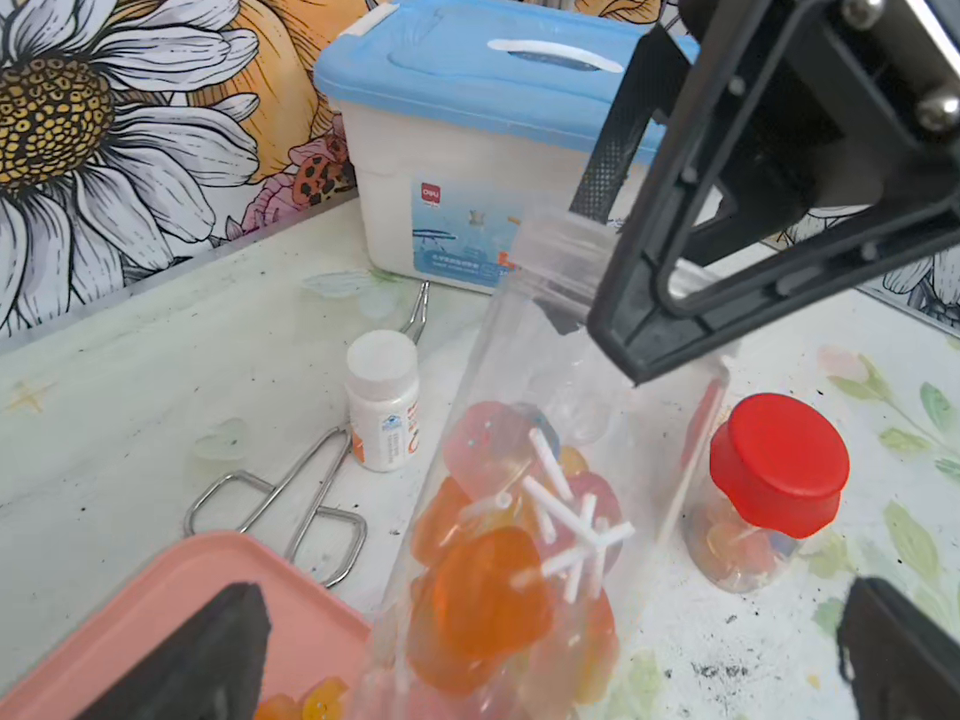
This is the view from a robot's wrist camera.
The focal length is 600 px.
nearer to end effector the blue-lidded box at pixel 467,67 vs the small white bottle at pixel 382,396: small white bottle
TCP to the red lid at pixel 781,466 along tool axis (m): 0.177
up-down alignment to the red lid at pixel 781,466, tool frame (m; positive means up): -0.136
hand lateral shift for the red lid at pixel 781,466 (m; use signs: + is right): 0.116
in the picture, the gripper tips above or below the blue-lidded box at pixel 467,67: below
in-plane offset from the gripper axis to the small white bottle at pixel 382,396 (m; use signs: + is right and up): -0.108, -0.133
